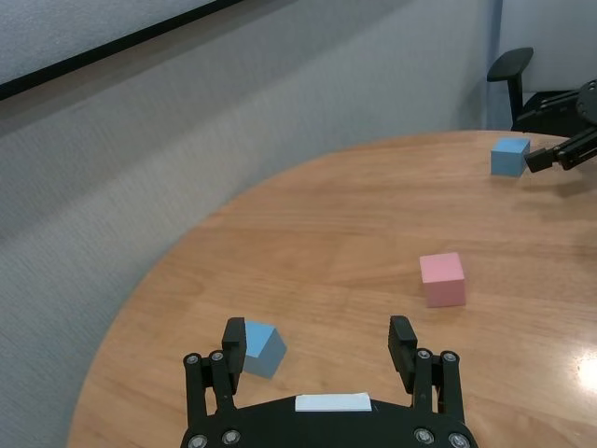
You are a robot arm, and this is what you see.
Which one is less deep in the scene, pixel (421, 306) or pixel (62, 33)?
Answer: pixel (421, 306)
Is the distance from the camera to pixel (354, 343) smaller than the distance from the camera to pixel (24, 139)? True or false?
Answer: true
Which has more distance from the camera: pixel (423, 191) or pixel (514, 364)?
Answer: pixel (423, 191)
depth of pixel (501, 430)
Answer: 21.4cm
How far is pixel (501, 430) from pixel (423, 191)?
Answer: 26.7cm
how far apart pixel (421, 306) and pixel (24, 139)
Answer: 41.6cm
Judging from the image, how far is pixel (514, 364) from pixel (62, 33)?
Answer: 49.2cm
